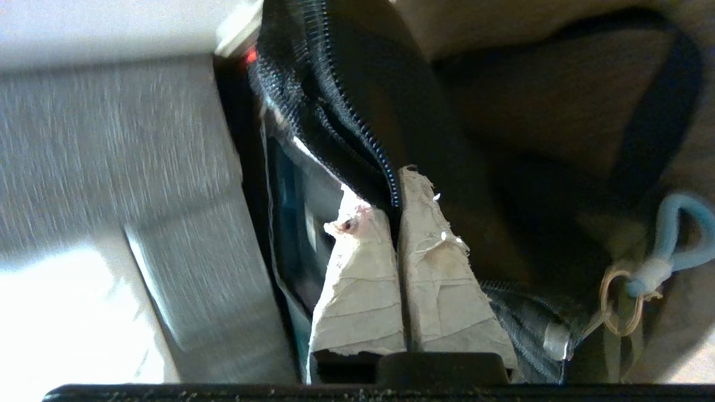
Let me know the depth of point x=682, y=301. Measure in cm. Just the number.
23.6

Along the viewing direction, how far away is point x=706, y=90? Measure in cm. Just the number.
20.4

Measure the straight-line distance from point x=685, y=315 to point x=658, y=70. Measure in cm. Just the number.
16.3

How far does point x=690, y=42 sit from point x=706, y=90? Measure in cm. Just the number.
2.9

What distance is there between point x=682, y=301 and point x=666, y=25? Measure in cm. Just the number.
17.6

